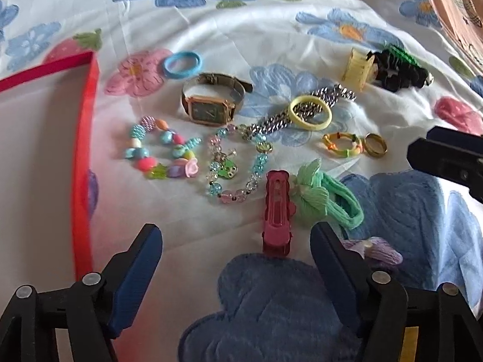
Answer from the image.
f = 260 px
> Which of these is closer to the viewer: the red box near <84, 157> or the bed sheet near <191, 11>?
Should be the red box.
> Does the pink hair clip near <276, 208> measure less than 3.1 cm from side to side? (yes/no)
Yes
